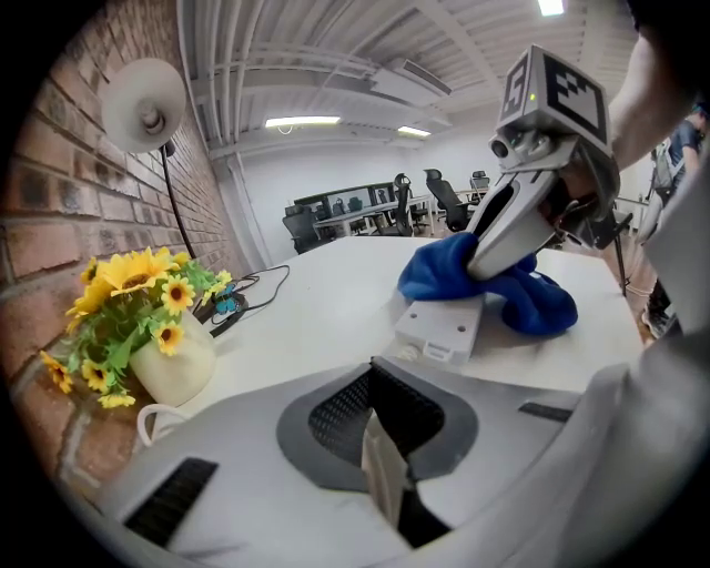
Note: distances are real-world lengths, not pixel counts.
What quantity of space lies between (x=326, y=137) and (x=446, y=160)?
324.0 centimetres

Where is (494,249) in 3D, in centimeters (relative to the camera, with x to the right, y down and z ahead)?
(8.6, -2.0, 9.9)

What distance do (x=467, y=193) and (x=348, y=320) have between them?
13.482 ft

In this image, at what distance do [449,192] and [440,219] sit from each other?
226.1 centimetres

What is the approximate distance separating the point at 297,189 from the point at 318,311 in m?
3.869

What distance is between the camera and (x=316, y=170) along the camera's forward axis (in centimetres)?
334.2

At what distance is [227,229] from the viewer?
5.938 ft

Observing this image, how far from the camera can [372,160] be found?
13.454 ft

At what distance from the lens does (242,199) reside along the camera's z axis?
8.277 ft

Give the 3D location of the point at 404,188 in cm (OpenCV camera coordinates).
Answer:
(41.4, -106.5, 183.1)

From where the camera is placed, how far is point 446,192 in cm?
184.4

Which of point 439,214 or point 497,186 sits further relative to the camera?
point 439,214

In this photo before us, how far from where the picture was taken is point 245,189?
2487 mm

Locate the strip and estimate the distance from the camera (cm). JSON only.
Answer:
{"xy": [521, 294], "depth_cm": 10.5}

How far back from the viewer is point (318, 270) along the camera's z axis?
1.290 feet

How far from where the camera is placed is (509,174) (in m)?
0.113

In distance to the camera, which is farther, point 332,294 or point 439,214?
point 439,214

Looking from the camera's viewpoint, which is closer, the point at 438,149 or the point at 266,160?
the point at 266,160
